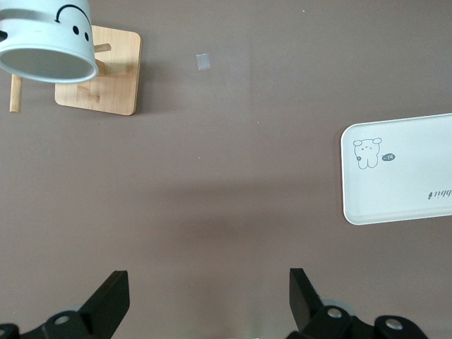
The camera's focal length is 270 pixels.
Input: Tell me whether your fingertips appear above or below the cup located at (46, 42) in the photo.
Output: below
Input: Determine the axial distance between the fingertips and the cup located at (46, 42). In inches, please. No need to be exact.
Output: roughly 4 inches
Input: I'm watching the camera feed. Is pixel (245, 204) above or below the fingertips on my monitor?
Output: above
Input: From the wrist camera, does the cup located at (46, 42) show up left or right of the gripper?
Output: left
